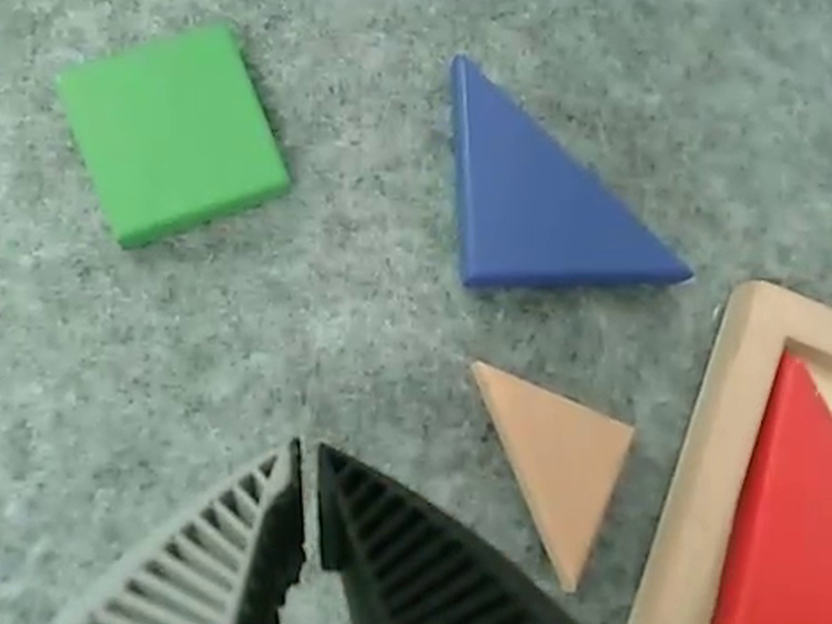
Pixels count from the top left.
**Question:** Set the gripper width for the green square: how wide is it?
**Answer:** Just about 0.033 m.

